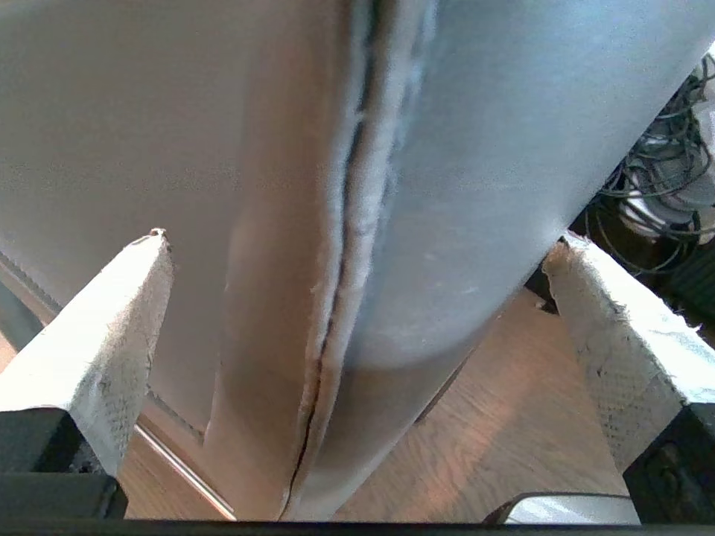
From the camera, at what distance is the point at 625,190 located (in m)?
0.792

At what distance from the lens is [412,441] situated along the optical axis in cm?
80.3

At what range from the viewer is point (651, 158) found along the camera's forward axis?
2.595 feet

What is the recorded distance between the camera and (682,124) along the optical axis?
783 millimetres

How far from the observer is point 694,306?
851 millimetres
